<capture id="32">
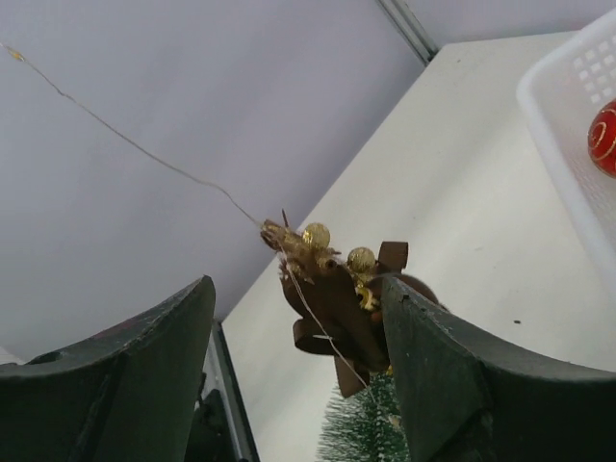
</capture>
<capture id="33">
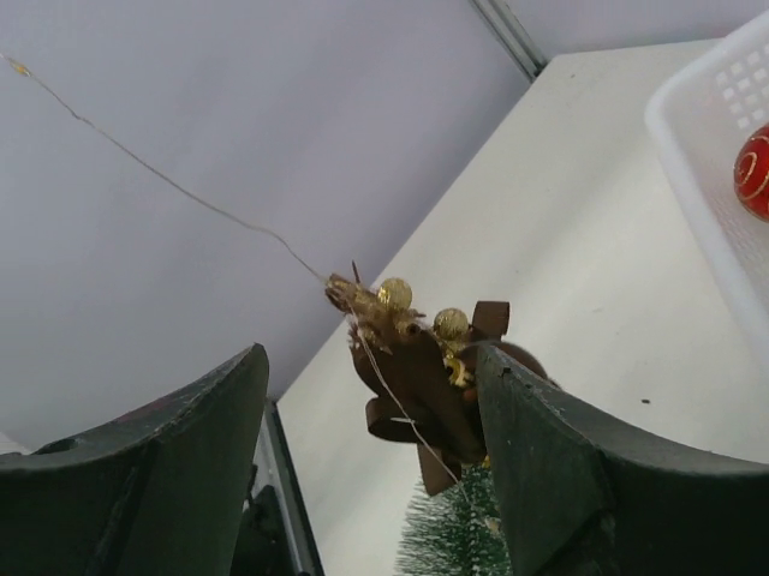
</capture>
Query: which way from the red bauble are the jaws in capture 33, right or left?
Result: left
